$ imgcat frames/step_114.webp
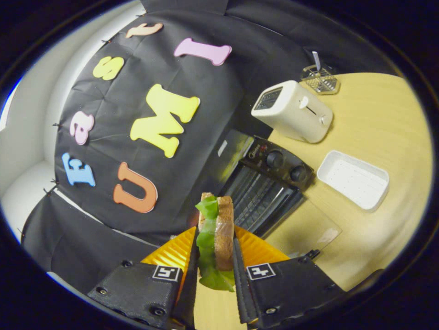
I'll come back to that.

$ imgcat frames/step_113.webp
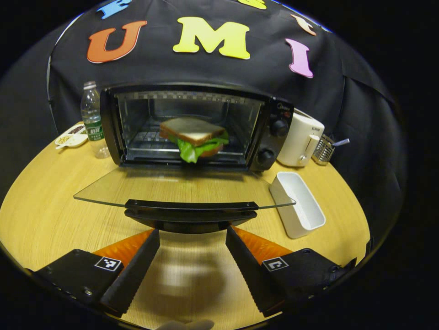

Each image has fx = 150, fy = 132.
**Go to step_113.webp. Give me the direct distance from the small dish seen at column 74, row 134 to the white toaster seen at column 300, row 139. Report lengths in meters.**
Looks like 0.699 m.

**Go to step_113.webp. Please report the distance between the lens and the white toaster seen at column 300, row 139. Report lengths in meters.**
Approximately 0.327 m.

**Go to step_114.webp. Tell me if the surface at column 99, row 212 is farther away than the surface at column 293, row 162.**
yes

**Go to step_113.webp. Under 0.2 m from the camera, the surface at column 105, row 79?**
no

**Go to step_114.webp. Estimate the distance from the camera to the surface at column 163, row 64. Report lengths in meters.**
About 0.551 m.

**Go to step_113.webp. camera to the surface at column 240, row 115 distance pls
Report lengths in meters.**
Looks like 0.312 m.

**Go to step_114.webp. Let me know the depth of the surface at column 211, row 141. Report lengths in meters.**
About 0.707 m.

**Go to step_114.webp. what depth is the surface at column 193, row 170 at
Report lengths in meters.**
The surface at column 193, row 170 sits about 0.756 m away.

